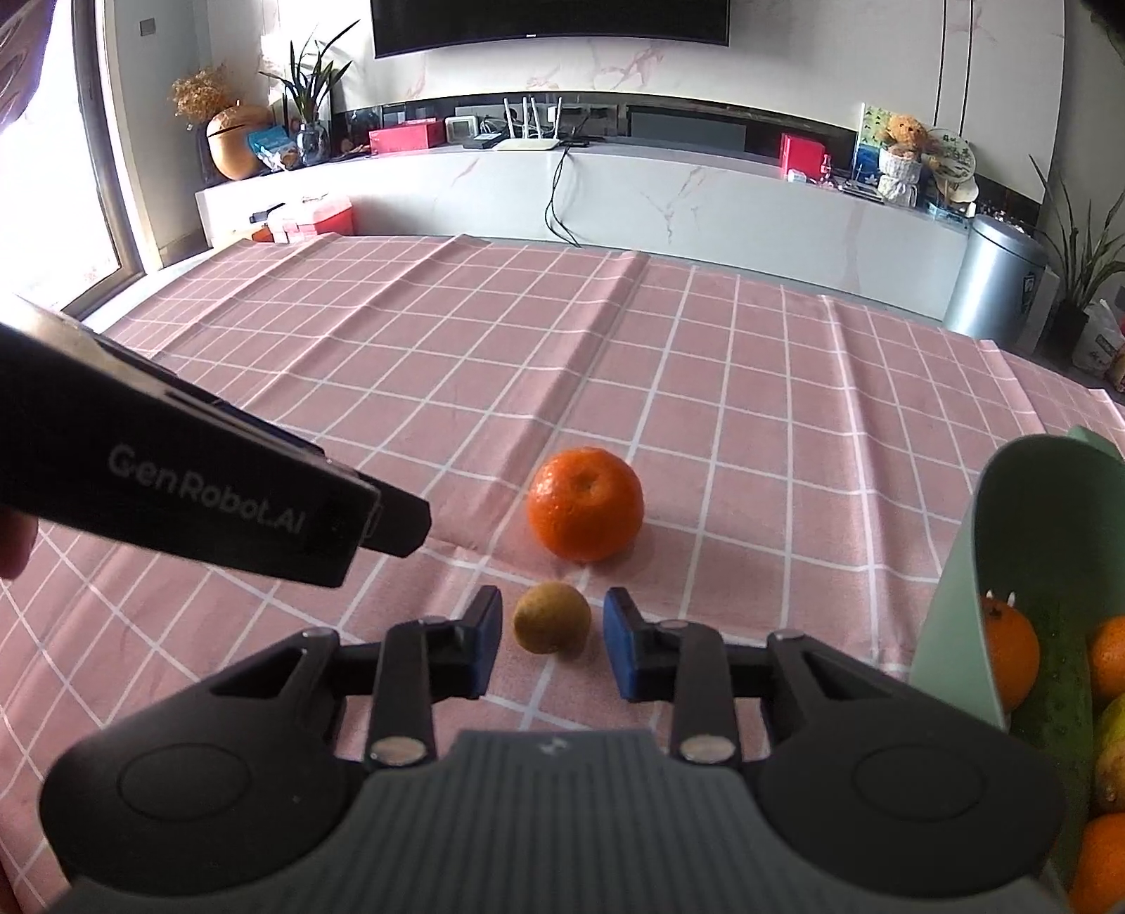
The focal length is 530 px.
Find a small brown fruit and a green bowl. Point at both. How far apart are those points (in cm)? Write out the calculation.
Small brown fruit: at (552, 619), depth ≈ 16.1 cm
Green bowl: at (984, 534), depth ≈ 14.1 cm
Difference across the image ≈ 15.6 cm
Depth difference = 16.1 − 14.1 = 2.0 cm
Distance = √(difference across the image² + depth difference²) = √(15.6² + 2.0²) = 15.7 cm
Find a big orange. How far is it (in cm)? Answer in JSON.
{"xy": [585, 503], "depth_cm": 18.1}
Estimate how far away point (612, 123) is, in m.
1.455
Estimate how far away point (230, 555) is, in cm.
6.9
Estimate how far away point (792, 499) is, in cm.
22.1
